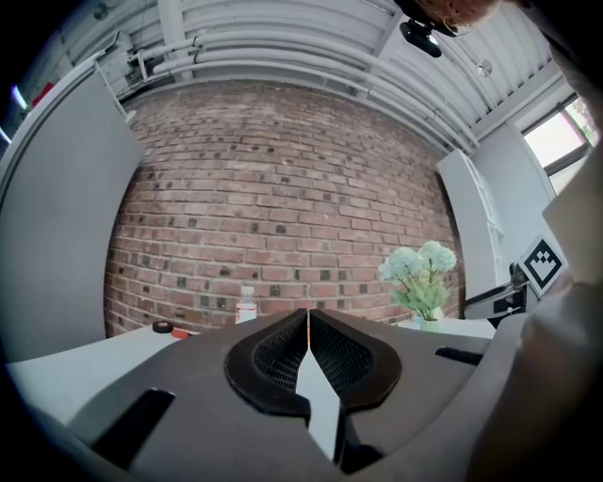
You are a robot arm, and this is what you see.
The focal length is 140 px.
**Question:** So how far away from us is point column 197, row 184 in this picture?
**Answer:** Approx. 20.0 inches

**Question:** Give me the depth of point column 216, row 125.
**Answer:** Approx. 23.3 inches

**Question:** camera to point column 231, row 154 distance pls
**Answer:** Approx. 22.5 inches

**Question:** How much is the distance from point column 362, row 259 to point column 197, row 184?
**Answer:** Approx. 31.2 inches

